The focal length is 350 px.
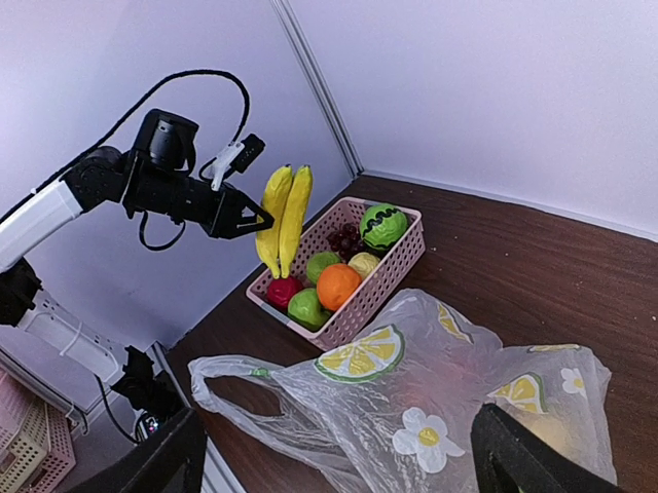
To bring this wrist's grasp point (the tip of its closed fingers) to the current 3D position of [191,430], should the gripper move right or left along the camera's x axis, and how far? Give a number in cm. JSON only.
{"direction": "left", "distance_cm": 4.2}

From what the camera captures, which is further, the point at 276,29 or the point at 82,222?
the point at 276,29

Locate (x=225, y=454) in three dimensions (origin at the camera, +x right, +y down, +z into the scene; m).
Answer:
(-0.174, 0.337, 0.471)

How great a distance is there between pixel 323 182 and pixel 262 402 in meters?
0.623

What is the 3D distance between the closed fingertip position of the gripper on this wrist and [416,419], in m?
0.104

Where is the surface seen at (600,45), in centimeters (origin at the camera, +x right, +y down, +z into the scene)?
(38.4, -28.6, 34.1)

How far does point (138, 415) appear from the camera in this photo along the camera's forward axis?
593mm

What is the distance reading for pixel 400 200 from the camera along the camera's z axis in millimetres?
797

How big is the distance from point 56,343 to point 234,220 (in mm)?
356

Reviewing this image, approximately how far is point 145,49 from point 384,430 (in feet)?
2.513

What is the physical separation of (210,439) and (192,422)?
531 mm

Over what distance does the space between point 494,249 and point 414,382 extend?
454 mm

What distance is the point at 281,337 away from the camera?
2.055 feet

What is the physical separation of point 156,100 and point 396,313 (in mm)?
652

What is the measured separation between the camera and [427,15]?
52.1 centimetres

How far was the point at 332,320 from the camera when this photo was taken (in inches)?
20.12

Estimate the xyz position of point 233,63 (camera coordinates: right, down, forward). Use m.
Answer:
(-0.231, -0.418, 0.708)

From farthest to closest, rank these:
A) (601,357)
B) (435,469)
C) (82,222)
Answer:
(82,222)
(601,357)
(435,469)

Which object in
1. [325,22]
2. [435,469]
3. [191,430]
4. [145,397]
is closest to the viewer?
[191,430]

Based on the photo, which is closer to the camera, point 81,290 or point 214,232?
point 214,232

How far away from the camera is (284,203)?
1.630 feet

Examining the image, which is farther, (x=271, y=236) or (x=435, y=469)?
(x=271, y=236)

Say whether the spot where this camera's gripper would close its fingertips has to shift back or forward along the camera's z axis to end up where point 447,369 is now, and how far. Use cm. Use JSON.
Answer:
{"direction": "forward", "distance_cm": 12.7}

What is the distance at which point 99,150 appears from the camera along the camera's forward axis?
357 millimetres

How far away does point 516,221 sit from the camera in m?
0.604

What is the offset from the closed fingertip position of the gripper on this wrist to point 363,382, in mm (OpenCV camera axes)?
(16, 29, 108)

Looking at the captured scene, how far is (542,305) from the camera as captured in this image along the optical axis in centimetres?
45.8
